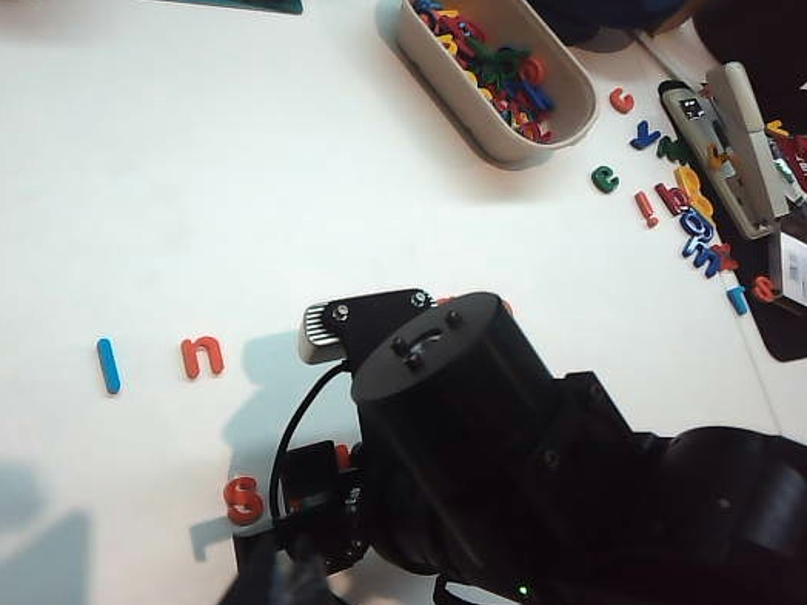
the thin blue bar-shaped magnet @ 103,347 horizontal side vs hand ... Left
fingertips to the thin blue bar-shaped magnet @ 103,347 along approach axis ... 26.6 cm
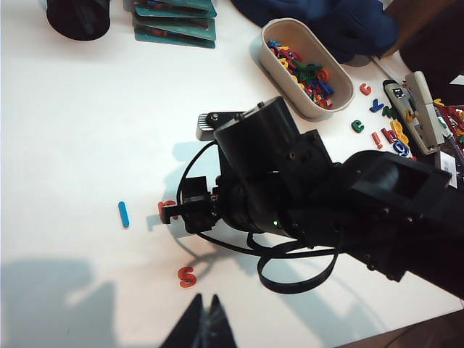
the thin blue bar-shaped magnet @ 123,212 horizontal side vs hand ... Left
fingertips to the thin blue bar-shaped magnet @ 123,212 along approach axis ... 25.9 cm
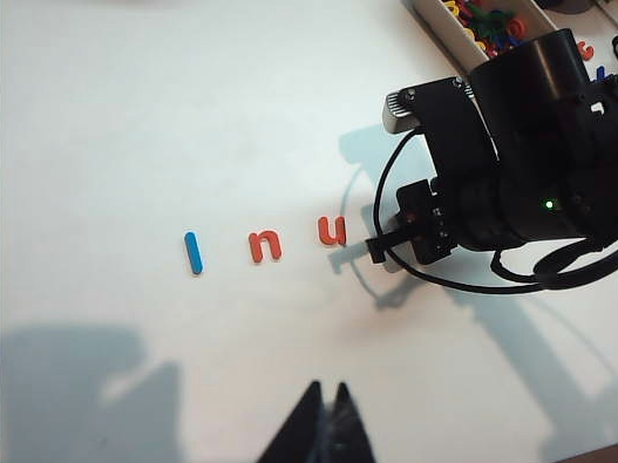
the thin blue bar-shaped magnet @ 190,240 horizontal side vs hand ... Left
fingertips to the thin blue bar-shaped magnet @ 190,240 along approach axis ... 26.4 cm
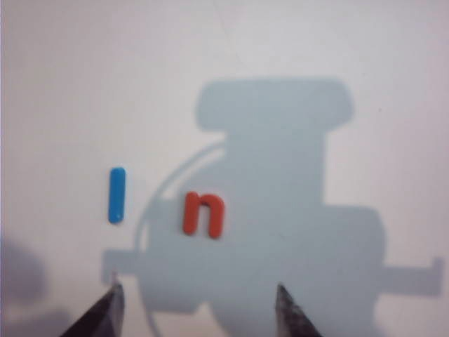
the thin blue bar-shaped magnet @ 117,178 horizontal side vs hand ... Left
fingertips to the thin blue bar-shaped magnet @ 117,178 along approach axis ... 9.0 cm
